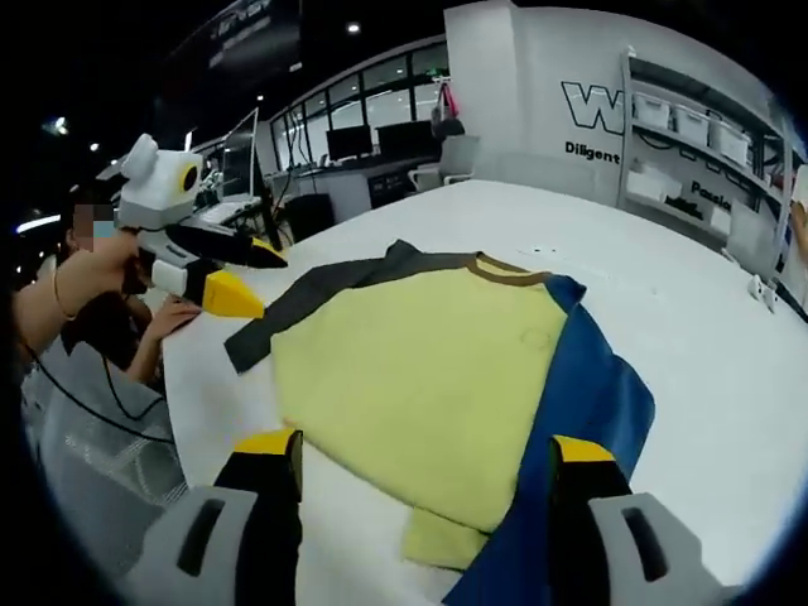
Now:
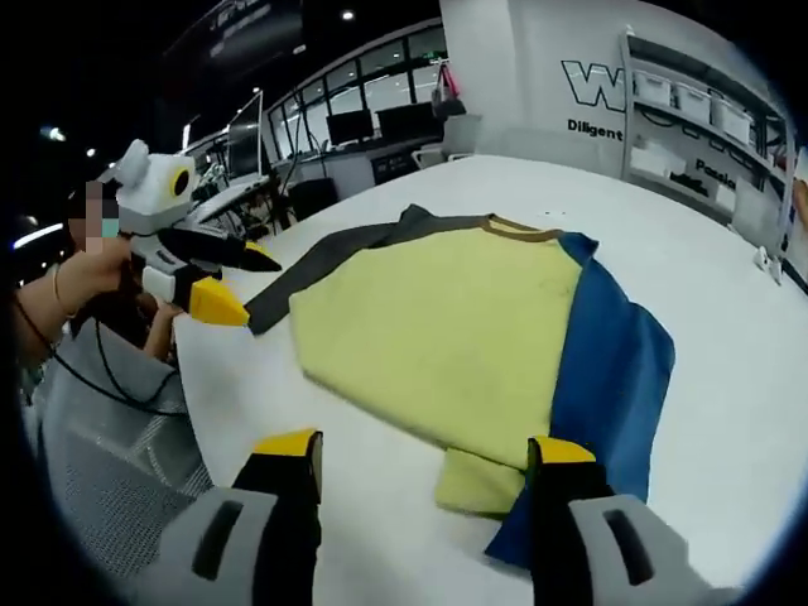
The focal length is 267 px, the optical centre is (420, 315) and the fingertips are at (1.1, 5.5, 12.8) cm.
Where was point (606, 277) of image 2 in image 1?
[591, 326]
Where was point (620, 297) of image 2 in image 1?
[603, 350]
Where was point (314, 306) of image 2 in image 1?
[296, 347]
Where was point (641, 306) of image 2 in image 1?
[624, 360]
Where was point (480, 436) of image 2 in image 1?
[445, 495]
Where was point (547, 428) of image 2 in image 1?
[513, 494]
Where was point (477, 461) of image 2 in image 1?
[439, 520]
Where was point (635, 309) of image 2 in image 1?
[618, 364]
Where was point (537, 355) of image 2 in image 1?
[510, 415]
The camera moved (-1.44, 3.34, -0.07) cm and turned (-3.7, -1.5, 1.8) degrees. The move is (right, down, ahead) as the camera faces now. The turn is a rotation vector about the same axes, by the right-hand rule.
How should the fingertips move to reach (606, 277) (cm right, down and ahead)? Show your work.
Same point in image 1: (591, 326)
Lens distortion: too large to triangulate
Depth by eye ≈ 25.1 cm
Right of the camera ≈ 21.5 cm
Down from the camera ≈ -4.4 cm
From the fingertips = (right, down, depth) - fingertips = (21.5, -4.4, 25.1) - (1.1, 5.5, 12.8) = (20.4, -9.9, 12.3) cm
Between the fingers? no
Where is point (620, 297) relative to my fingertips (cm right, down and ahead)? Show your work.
Same point in image 1: (603, 350)
Lens distortion: too large to triangulate
Depth by eye ≈ 22.5 cm
Right of the camera ≈ 21.3 cm
Down from the camera ≈ -1.9 cm
From the fingertips = (right, down, depth) - fingertips = (21.3, -1.9, 22.5) - (1.1, 5.5, 12.8) = (20.2, -7.4, 9.7) cm
Between the fingers? no
